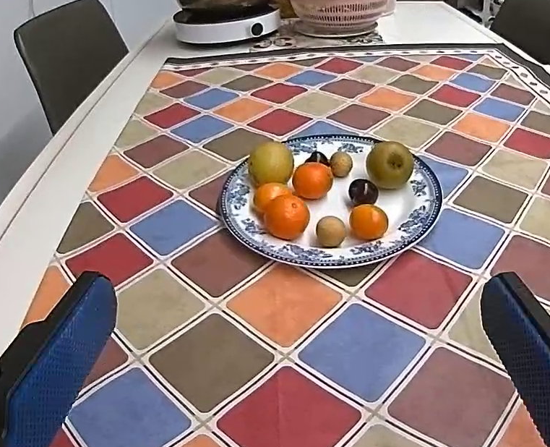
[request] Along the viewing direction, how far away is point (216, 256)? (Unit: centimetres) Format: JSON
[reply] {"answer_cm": 39.3}
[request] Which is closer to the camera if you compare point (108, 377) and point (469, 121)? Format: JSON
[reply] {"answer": "point (108, 377)"}
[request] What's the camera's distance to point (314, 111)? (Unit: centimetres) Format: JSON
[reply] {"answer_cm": 60.6}
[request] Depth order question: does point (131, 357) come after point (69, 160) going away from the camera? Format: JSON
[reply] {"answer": false}
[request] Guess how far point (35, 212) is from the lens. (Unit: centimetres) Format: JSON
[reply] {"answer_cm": 46.2}
